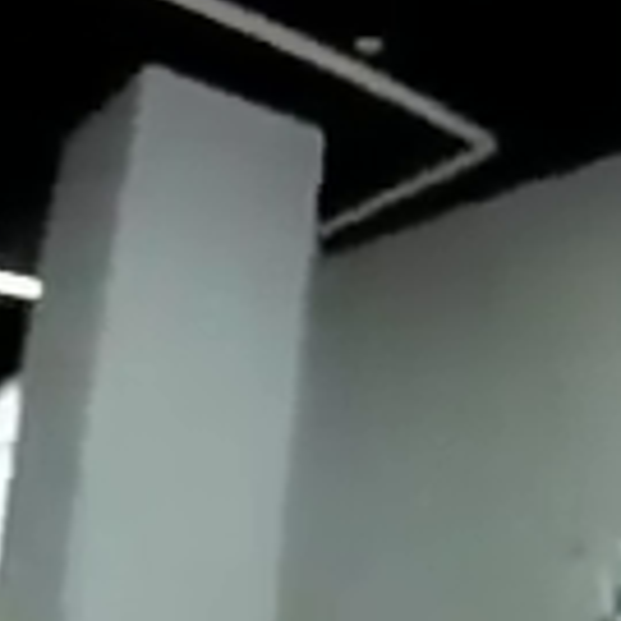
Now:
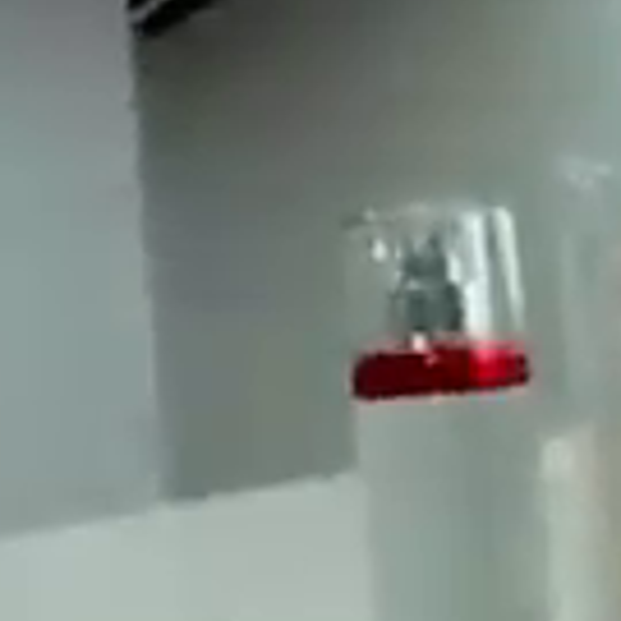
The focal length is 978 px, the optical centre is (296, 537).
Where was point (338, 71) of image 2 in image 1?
[504, 326]
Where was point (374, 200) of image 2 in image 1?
[516, 460]
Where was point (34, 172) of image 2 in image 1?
[197, 364]
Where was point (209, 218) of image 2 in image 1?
[353, 445]
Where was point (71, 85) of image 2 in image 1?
[249, 286]
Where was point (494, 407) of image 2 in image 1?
out of view
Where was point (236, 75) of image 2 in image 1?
[406, 310]
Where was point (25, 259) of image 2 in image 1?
[171, 447]
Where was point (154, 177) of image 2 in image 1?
[307, 392]
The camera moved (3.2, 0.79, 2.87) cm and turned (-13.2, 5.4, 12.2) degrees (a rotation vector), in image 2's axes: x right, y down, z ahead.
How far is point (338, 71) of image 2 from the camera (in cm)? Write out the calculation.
Same point in image 1: (504, 326)
Lens distortion: too large to triangulate
Estimated depth ≈ 310.1 cm
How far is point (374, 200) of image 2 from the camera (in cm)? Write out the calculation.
Same point in image 1: (516, 460)
Lens distortion: too large to triangulate
Estimated depth ≈ 308.0 cm
